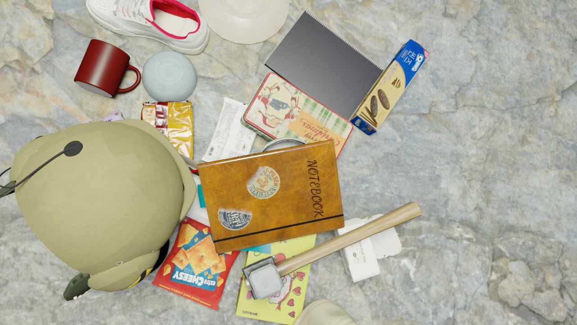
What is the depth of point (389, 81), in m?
0.828
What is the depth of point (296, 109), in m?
0.785
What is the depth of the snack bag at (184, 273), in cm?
77.5
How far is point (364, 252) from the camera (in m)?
0.740
